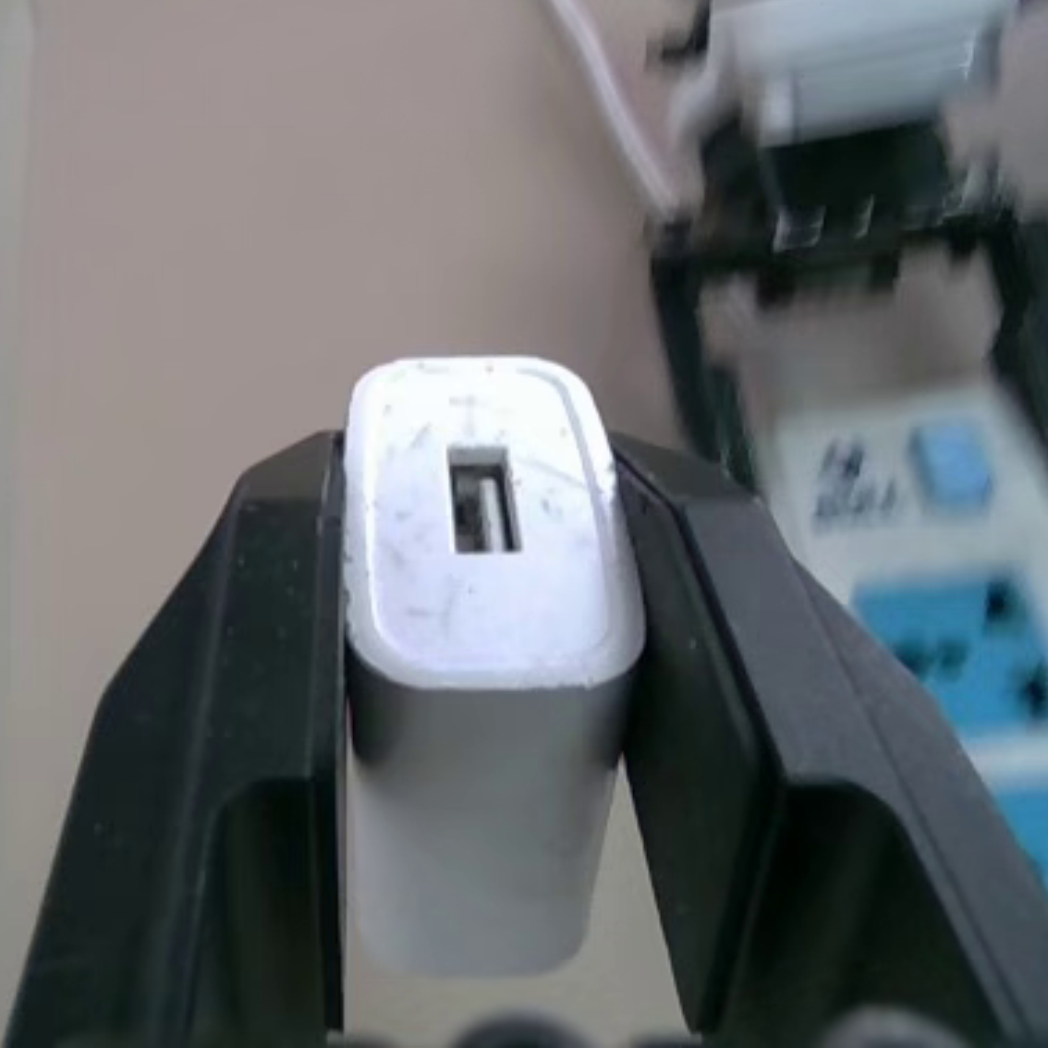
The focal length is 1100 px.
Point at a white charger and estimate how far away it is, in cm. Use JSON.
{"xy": [486, 664], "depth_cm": 7.3}
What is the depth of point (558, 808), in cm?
8.1
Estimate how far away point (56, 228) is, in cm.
45.4
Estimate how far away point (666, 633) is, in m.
0.072
